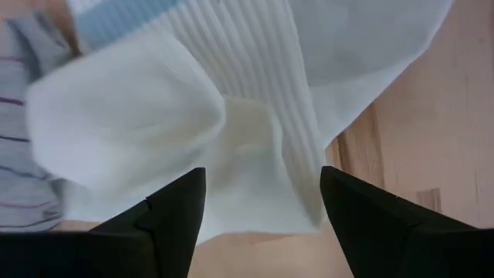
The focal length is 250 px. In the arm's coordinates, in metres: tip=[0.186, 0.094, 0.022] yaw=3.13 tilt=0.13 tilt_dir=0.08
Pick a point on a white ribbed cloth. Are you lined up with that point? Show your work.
White ribbed cloth: at (255, 101)
Where the gripper would land: (272, 153)
Error right in the image: about -0.010 m
Error up in the image: about 0.027 m
Image right, in the arm's axes = (cos(yaw), sin(yaw)) = (cos(3.13), sin(3.13)) = (-1.000, 0.012)
Image up, in the arm's axes = (-sin(yaw), cos(yaw)) = (-0.012, -1.000)
Move = error right * image right + error up * image up = -0.010 * (-1.000, 0.012) + 0.027 * (-0.012, -1.000) = (0.010, -0.027) m
Goal = tip + move = (0.186, 0.094) + (0.010, -0.027) = (0.196, 0.067) m
Distance to move = sqrt(0.010^2 + (-0.027)^2) = 0.029 m
Lined up (within 0.02 m)? 0.029 >= 0.02, so no
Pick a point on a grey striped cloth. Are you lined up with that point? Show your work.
Grey striped cloth: at (23, 170)
Where the gripper would land: (272, 153)
Error right in the image: about -0.153 m
Error up in the image: about -0.018 m
Image right, in the arm's axes = (cos(yaw), sin(yaw)) = (cos(3.13), sin(3.13)) = (-1.000, 0.012)
Image up, in the arm's axes = (-sin(yaw), cos(yaw)) = (-0.012, -1.000)
Move = error right * image right + error up * image up = -0.153 * (-1.000, 0.012) + (-0.018) * (-0.012, -1.000) = (0.153, 0.016) m
Goal = tip + move = (0.186, 0.094) + (0.153, 0.016) = (0.339, 0.110) m
Distance to move = sqrt(0.153^2 + 0.016^2) = 0.154 m
Lined up (within 0.02 m)? 0.154 >= 0.02, so no
